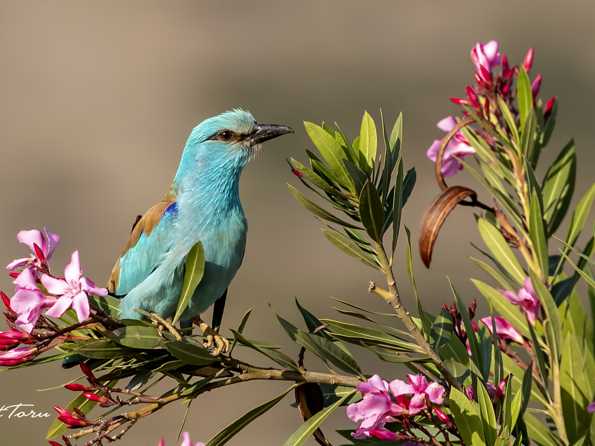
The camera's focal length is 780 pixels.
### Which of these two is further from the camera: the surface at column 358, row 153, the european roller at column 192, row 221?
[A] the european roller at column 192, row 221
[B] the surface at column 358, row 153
A

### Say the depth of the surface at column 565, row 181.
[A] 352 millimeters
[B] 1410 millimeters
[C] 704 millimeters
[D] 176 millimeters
A

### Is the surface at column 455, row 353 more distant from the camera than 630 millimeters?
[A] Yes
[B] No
B

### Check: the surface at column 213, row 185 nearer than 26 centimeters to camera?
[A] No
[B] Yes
A

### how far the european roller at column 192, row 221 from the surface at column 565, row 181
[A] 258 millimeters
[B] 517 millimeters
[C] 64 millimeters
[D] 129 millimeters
A

